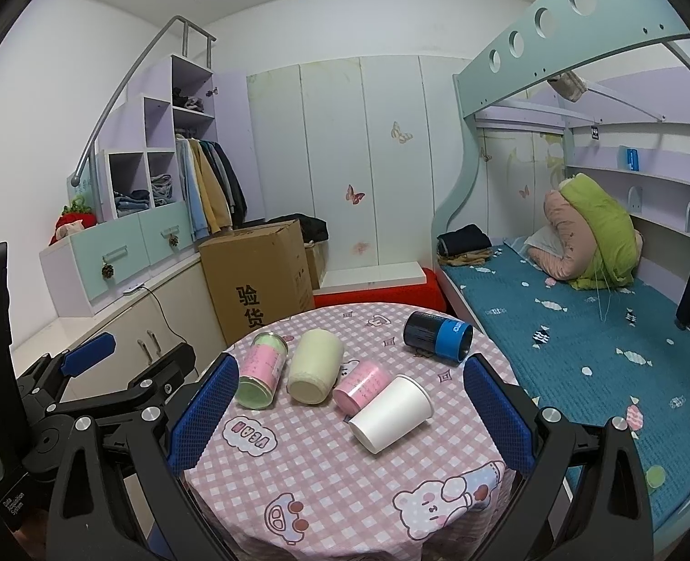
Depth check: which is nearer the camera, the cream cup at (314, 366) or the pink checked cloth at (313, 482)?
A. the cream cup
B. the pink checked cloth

B

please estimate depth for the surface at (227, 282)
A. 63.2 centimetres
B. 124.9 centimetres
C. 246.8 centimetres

B

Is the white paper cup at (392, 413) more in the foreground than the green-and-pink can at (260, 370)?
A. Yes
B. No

A

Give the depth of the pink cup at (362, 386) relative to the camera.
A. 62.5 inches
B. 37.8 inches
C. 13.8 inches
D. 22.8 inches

C

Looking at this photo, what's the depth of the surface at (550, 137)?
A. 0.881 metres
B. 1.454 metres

B

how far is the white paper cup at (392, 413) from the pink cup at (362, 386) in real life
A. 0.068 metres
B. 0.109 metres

A

